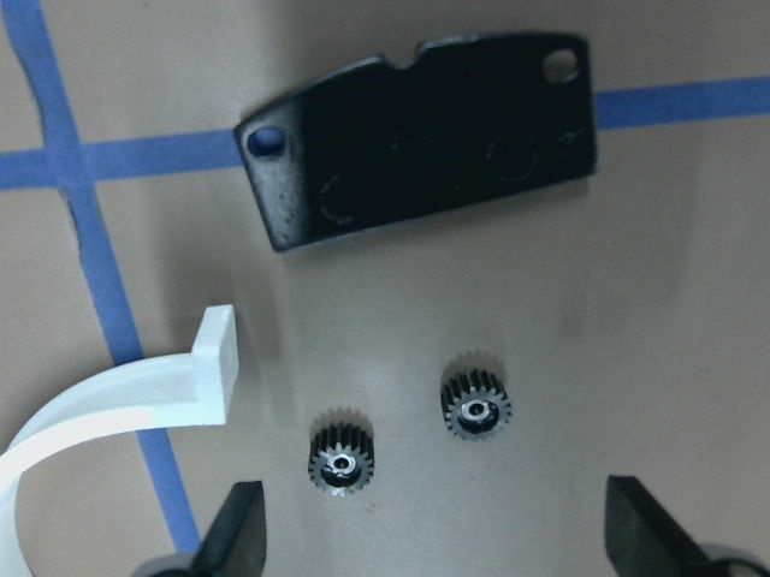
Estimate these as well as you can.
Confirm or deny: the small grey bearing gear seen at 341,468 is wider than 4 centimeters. No
